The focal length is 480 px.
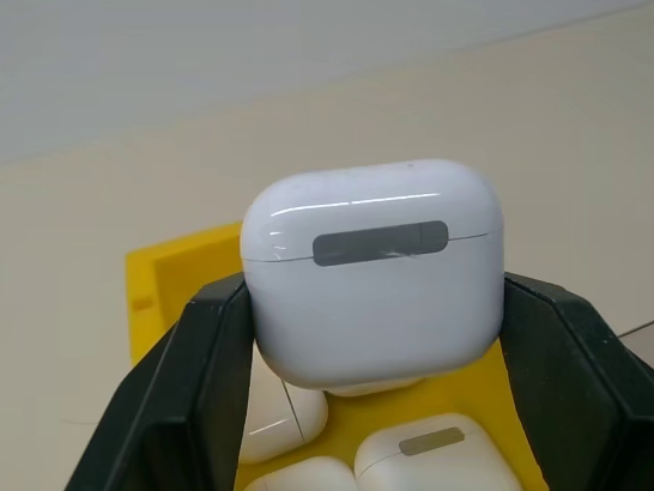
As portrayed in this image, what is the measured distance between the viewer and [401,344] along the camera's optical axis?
0.09 meters

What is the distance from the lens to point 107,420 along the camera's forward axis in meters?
0.06

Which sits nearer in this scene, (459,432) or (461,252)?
(461,252)

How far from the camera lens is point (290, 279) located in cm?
8.5

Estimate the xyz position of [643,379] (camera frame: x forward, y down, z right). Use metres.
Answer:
(0.062, 0.018, 0.043)

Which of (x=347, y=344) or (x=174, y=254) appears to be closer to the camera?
(x=347, y=344)

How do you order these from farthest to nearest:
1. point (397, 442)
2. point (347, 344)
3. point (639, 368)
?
point (397, 442)
point (347, 344)
point (639, 368)

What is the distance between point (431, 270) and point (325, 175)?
27mm

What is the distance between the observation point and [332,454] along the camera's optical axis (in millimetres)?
184

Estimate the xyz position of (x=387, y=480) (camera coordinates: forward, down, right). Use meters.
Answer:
(0.157, 0.081, 0.021)

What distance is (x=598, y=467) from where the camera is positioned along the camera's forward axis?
62 mm

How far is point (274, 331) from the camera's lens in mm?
88

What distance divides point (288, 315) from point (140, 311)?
0.347 feet

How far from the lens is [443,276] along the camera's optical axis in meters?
0.09

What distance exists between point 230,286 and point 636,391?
2.67 inches

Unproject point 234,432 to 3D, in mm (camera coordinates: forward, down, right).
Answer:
(75, 31, -15)

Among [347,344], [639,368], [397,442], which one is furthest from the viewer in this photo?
[397,442]

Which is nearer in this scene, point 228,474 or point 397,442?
point 228,474

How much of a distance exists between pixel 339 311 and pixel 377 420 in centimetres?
12.3

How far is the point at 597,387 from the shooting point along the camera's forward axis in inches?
2.44

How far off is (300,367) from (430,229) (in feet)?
0.12

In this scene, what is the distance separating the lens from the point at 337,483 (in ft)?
0.53
